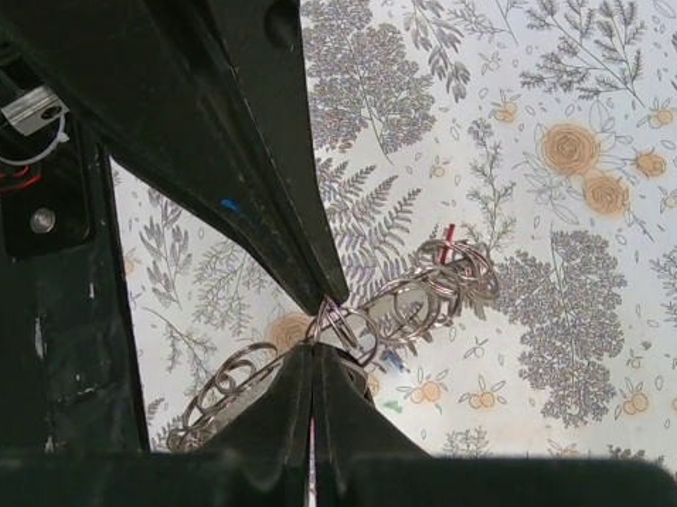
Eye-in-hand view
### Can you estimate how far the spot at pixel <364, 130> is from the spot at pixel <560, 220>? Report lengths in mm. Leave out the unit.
154

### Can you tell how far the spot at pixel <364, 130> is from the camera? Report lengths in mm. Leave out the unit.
423

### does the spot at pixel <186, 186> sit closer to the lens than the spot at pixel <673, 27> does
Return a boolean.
true

